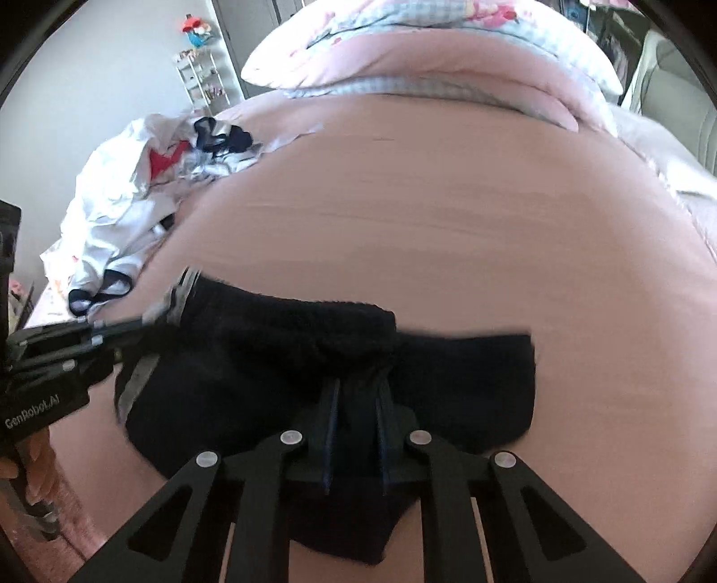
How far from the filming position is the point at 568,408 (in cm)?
12.8

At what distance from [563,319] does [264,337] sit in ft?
0.655

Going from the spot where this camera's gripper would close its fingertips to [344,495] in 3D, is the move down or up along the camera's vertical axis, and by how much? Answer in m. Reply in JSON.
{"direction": "down", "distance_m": 0.052}

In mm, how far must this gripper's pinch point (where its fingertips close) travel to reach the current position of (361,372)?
8

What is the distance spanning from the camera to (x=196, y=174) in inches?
14.01

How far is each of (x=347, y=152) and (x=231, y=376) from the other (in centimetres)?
33.2

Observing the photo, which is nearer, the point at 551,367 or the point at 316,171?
the point at 551,367

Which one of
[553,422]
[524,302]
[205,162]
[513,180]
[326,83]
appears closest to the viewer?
[553,422]

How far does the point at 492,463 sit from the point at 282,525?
5.9 cm

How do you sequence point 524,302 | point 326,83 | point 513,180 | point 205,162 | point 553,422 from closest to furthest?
point 553,422
point 524,302
point 513,180
point 205,162
point 326,83

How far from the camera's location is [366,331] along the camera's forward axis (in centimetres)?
13.7

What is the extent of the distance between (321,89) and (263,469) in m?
0.838

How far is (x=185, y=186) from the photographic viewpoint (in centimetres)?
34.5

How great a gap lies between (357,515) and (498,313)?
0.501 feet

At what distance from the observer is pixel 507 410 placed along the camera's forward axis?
0.427 feet

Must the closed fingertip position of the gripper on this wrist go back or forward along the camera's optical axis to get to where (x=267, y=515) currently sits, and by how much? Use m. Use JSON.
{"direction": "back", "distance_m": 0.081}

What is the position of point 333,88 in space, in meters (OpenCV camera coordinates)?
(-0.062, -0.599, 0.568)

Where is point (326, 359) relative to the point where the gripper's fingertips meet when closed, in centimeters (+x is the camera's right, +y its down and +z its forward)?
(-1.6, -1.3, 0.4)

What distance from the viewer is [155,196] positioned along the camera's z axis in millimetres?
291

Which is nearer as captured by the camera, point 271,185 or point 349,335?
point 349,335

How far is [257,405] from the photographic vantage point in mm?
140

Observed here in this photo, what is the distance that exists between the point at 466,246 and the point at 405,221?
0.200 ft

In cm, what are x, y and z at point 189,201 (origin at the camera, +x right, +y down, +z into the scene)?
(-25.6, -16.9, 34.5)

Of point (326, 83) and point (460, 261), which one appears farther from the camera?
point (326, 83)

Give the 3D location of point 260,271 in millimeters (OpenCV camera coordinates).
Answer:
(-85, -36, 235)

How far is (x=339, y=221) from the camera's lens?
0.255 meters

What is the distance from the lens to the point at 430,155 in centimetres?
31.1
